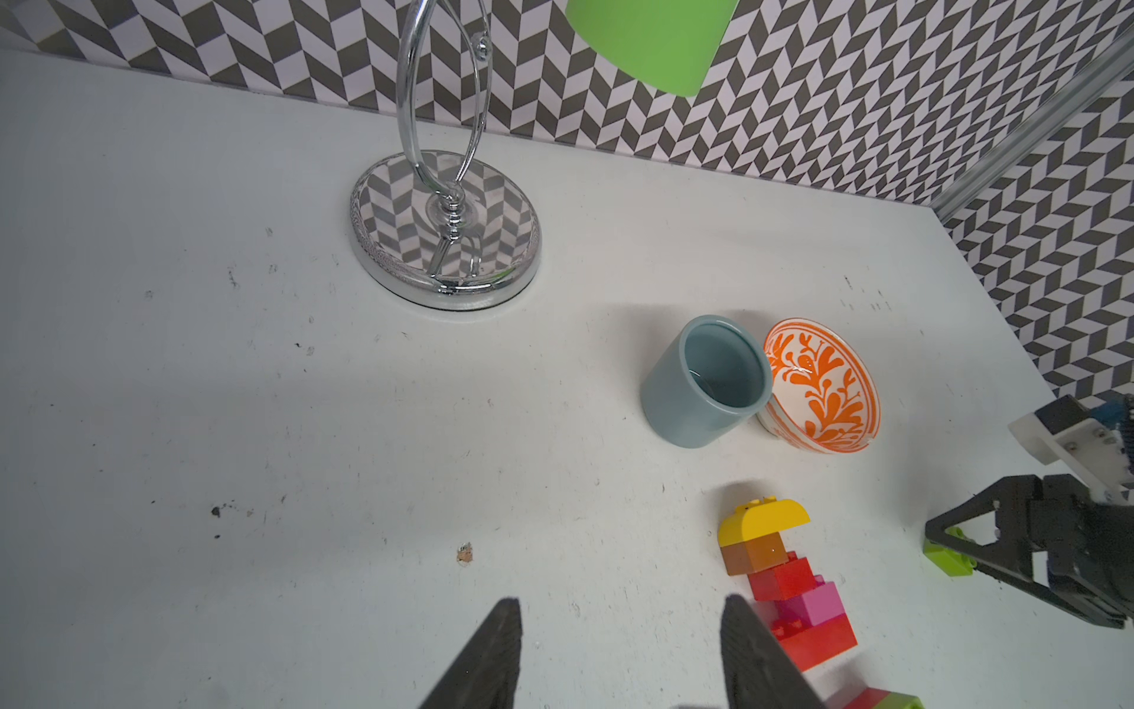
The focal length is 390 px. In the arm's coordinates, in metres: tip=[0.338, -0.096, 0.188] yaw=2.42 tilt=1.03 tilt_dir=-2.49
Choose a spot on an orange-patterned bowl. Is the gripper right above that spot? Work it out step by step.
Orange-patterned bowl: at (821, 412)
Spot straight below the gripper: (512, 620)
Error right in the image ≈ 0.260 m
Error up in the image ≈ 0.158 m
Image right, in the arm's axes = (cos(yaw), sin(yaw)) = (cos(2.42), sin(2.42)) = (-0.751, 0.661)
Image up, in the arm's axes = (-sin(yaw), cos(yaw)) = (-0.661, -0.751)
Move = error right × image right + error up × image up = 0.260 × (-0.751, 0.661) + 0.158 × (-0.661, -0.751) = (-0.300, 0.053) m
New position = tip + move = (0.338, -0.096) + (-0.300, 0.053) = (0.038, -0.043) m
Distance to move = √((-0.300)² + 0.053²) = 0.305 m
Lined up (within 0.02 m)? 0.305 ≥ 0.02, so no
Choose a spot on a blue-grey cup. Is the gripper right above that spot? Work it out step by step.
Blue-grey cup: at (718, 373)
Spot straight below the gripper: (512, 620)
Error right in the image ≈ 0.144 m
Error up in the image ≈ 0.165 m
Image right, in the arm's axes = (cos(yaw), sin(yaw)) = (cos(2.42), sin(2.42)) = (-0.751, 0.661)
Image up, in the arm's axes = (-sin(yaw), cos(yaw)) = (-0.661, -0.751)
Move = error right × image right + error up × image up = 0.144 × (-0.751, 0.661) + 0.165 × (-0.661, -0.751) = (-0.217, -0.029) m
New position = tip + move = (0.338, -0.096) + (-0.217, -0.029) = (0.121, -0.125) m
Distance to move = √((-0.217)² + (-0.029)²) = 0.219 m
Lined up (within 0.02 m)? 0.219 ≥ 0.02, so no
